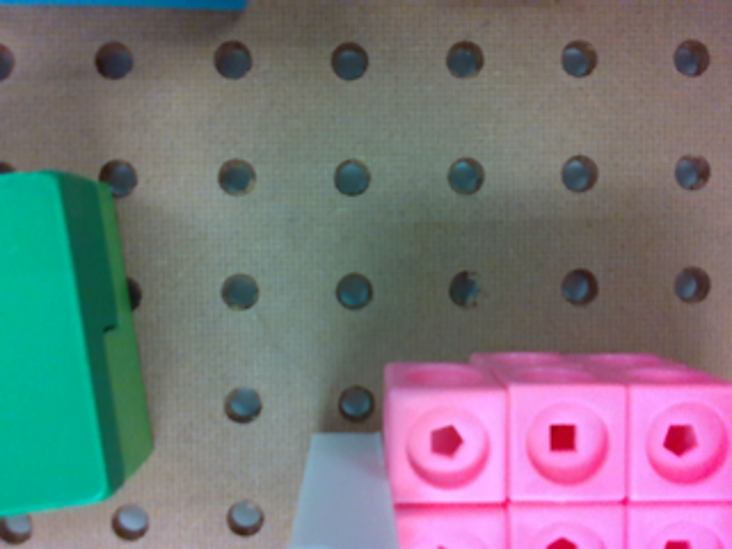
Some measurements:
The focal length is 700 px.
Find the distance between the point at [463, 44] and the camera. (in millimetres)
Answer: Looks like 152 millimetres.
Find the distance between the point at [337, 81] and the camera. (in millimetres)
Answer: Looks like 150 millimetres.
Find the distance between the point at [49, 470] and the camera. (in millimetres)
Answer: Looks like 121 millimetres.
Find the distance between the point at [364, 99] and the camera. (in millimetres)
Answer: Looks like 151 millimetres.
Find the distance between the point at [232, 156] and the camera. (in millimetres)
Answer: Looks like 150 millimetres.
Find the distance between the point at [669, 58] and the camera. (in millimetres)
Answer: Looks like 153 millimetres.
